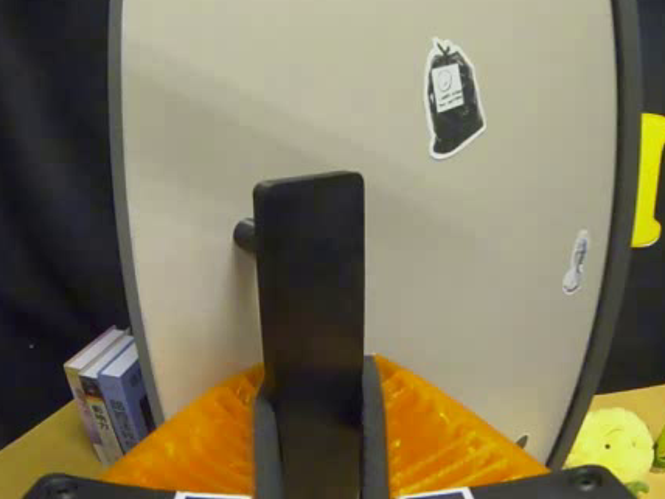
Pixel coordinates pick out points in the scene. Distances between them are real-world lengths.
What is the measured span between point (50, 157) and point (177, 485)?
3.179ft

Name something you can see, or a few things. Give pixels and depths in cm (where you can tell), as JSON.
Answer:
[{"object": "black bag-shaped sticker", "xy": [452, 98]}, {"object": "pale cap", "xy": [611, 446], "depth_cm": 65.9}]

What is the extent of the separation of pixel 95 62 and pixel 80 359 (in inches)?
24.02

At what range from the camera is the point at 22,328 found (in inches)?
38.58

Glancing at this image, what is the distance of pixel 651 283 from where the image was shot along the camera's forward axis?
3.223 ft

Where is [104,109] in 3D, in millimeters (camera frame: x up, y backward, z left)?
(282, -847, 427)

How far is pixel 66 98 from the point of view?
0.839 m

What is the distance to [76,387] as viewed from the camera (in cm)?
61.7

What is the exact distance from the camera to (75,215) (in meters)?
0.903

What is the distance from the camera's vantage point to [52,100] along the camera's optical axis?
2.755ft

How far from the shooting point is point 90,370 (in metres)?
0.600

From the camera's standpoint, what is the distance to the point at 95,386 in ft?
1.981

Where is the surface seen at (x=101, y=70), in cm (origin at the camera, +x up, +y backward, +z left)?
(36.3, -82.2, 43.4)
